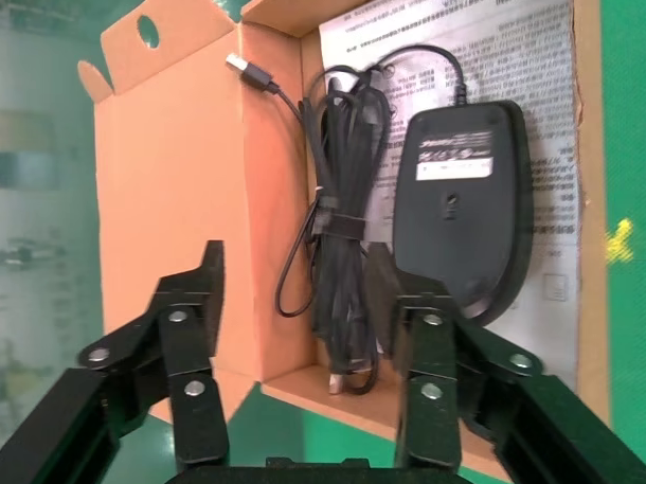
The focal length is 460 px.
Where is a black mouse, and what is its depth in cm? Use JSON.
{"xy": [461, 204], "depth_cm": 18.8}
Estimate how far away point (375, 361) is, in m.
0.248
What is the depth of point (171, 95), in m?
0.314
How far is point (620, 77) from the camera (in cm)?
17.1
